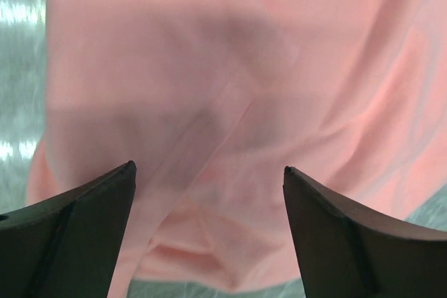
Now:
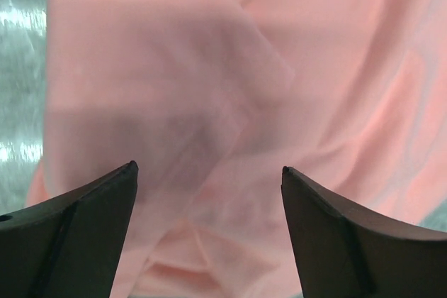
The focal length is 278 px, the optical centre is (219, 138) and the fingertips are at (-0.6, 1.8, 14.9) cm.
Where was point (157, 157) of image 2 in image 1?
[158, 148]
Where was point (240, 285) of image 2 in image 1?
[244, 266]
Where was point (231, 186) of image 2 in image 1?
[233, 167]
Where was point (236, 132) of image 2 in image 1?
[238, 115]
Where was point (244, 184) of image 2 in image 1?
[247, 166]
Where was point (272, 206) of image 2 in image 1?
[274, 189]
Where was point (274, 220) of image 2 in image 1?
[277, 202]
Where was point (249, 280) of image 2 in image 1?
[252, 261]
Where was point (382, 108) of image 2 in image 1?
[386, 88]
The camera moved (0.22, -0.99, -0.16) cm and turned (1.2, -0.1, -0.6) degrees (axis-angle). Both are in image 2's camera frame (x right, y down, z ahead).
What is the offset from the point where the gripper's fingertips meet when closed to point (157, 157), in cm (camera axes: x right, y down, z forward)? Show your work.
Match in image 1: (158, 148)
Lens distortion: small
Corrected for the turn = (158, 148) rotated by (-1.2, 0.1, 0.6) degrees = (158, 153)
Disparity in y = 153 − 157 = -4 px, too small to triangulate
Estimated depth ≈ 17.5 cm
Right of the camera = (x − centre x) × depth ÷ focal length = (157 − 219) × 17.5 ÷ 278 = -3.9 cm
Down from the camera = (y − centre y) × depth ÷ focal length = (157 − 138) × 17.5 ÷ 278 = 1.2 cm
Offset = (right, down, depth) − fingertips = (-3.9, 1.2, 17.5) − (-0.6, 1.8, 14.9) = (-3.3, -0.6, 2.6) cm
Between the fingers? no
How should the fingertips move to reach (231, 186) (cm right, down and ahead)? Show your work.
Match in image 1: (233, 167)
Lens distortion: small
Corrected for the turn = (233, 167) rotated by (-1.2, 0.1, 0.6) degrees = (233, 173)
Disparity in y = 173 − 186 = -13 px
Pixels from centre = 173 − 138 = 35 px
Depth = (focal length × move down − pixels from centre × move ahead) ÷ disparity = (278 × (-0.99) − 35 × (-0.16)) ÷ (-13) = (-275.22 − (-5.6)) ÷ (-13) = -269.62 ÷ (-13) = 20.7 cm
Right of the camera = (x − centre x) × depth ÷ focal length = (231 − 219) × 20.7 ÷ 278 = 0.9 cm
Down from the camera = (y − centre y) × depth ÷ focal length = (186 − 138) × 20.7 ÷ 278 = 3.6 cm
Offset = (right, down, depth) − fingertips = (0.9, 3.6, 20.7) − (-0.6, 1.8, 14.9) = (1.5, 1.8, 5.8) cm
Between the fingers? no
